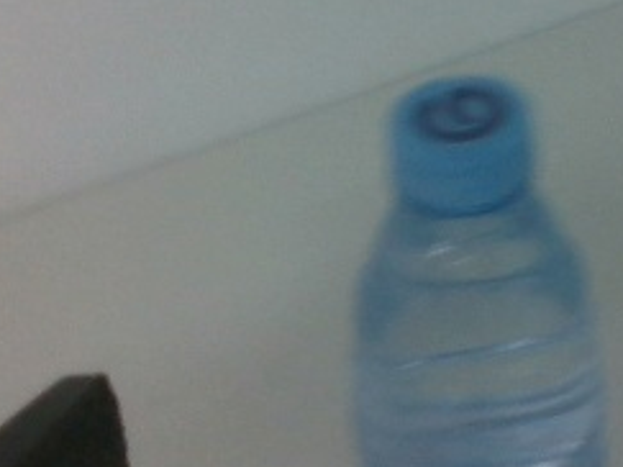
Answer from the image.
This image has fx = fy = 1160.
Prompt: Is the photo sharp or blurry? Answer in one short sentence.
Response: The photo is blurry, with soft edges and little fine detail.

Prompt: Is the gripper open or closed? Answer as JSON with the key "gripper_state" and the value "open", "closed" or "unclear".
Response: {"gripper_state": "unclear"}

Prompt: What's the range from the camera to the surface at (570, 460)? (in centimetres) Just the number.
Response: 28.5

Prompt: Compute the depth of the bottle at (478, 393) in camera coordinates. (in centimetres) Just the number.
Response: 27.5

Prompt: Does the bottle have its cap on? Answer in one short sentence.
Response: Yes, the bottle has its cap on.

